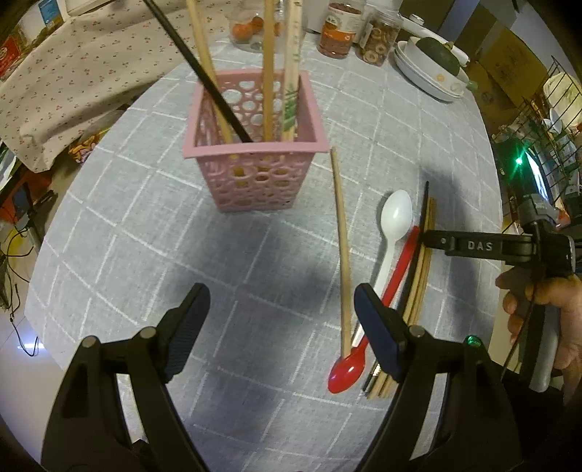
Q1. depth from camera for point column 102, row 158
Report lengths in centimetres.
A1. Roughly 20 cm from the viewpoint.

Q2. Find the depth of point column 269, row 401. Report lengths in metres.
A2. 0.15 m, roughly.

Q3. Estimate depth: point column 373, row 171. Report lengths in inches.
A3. 9 in, roughly.

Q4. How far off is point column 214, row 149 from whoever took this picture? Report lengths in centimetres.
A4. It's about 10 cm away.

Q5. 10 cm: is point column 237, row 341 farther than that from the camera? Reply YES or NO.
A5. YES

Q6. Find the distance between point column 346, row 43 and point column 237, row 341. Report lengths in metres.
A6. About 0.45 m apart.

